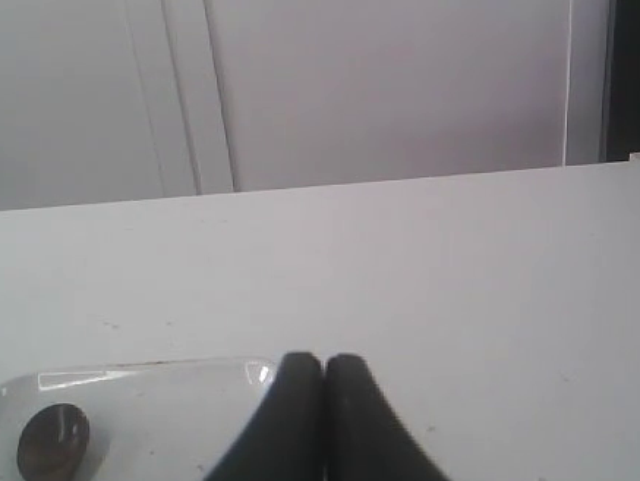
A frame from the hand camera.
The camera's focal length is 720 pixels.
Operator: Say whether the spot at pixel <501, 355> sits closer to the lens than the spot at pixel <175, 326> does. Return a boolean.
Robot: True
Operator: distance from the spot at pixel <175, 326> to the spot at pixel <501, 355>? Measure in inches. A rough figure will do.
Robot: 9 inches.
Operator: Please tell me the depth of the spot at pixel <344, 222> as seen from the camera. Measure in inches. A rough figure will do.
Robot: 27 inches.
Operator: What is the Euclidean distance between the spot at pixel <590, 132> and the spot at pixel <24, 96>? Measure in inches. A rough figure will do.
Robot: 34 inches.
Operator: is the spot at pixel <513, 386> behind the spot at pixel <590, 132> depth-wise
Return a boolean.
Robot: False
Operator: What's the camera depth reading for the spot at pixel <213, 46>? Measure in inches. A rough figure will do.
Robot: 42 inches.
